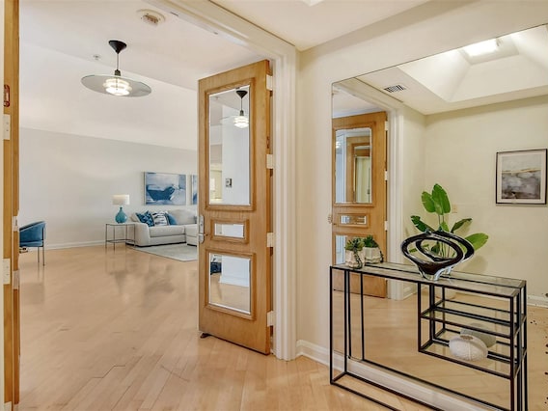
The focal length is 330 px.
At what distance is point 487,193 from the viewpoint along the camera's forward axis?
182 centimetres

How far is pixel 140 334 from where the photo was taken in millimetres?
3050

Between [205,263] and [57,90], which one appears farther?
[57,90]

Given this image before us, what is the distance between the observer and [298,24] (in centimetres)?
223

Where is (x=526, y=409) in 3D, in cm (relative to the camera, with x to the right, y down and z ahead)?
(129, 104, 167)

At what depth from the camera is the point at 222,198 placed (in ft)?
9.69

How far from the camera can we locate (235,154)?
2.93 m

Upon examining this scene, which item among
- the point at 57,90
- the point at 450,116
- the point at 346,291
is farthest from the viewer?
the point at 57,90

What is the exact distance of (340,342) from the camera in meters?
2.50

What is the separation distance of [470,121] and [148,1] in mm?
1917

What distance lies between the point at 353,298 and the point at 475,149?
1322mm

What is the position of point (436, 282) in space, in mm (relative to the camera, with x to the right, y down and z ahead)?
(909, 428, 1833)

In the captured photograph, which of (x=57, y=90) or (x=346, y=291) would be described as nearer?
(x=346, y=291)

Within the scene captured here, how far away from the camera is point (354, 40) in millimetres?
2285

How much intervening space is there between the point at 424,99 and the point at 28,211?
847 cm

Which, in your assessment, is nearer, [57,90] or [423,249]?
[423,249]

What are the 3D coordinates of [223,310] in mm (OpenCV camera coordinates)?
(-441, 912, 2891)

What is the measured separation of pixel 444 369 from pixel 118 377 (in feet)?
7.18

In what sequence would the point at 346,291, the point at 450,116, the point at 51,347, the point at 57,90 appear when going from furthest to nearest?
the point at 57,90 → the point at 51,347 → the point at 346,291 → the point at 450,116

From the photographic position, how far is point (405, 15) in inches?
79.9

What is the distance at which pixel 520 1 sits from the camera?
5.38ft

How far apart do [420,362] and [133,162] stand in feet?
28.8

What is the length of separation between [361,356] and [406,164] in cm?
139
